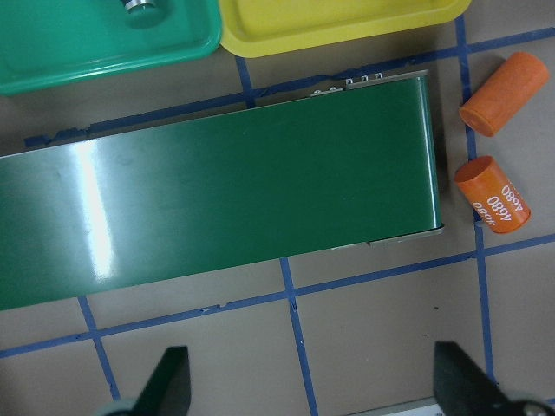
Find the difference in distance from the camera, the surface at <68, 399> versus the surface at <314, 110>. 13.8 cm
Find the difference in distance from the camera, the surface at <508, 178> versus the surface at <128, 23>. 6.7 cm
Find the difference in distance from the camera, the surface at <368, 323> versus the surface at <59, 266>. 11.0 cm
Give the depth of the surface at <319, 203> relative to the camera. 39.7 cm
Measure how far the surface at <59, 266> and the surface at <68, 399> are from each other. 22.7 cm
